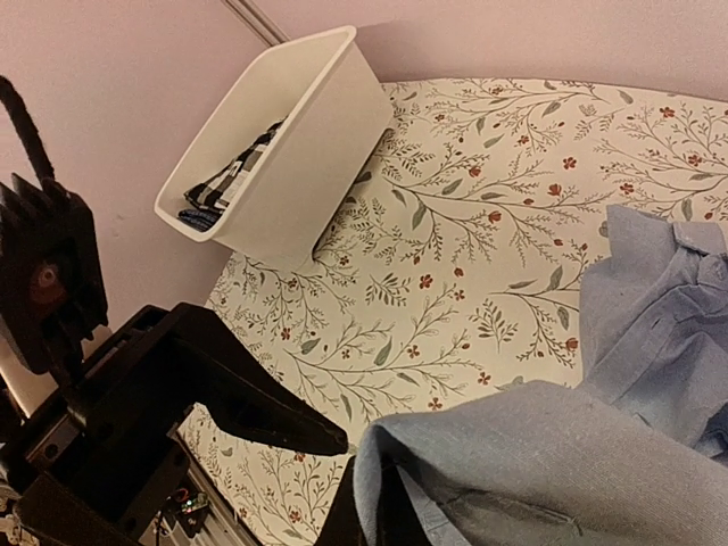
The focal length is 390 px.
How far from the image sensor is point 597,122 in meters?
0.377

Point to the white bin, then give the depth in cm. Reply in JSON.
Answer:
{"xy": [308, 149], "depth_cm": 45.1}

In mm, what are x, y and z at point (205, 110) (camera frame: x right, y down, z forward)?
(-289, -287, 616)

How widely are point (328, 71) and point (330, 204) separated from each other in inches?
6.98

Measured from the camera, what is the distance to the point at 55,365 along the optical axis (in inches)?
3.37

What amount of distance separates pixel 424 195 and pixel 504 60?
0.775 ft

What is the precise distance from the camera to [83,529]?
75 millimetres

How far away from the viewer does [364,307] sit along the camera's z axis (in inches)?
17.95

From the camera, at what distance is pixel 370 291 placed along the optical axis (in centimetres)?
46.2

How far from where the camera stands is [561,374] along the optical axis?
0.304m

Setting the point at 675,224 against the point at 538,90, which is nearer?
the point at 675,224

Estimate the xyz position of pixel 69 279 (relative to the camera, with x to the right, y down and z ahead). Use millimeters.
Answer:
(-79, 2, 83)

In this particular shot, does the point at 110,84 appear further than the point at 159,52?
No

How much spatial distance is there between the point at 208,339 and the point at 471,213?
351 mm

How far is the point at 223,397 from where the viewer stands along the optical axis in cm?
15.1

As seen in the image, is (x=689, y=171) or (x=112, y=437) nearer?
(x=112, y=437)

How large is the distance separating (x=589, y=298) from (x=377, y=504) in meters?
0.302

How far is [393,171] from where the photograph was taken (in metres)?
0.529
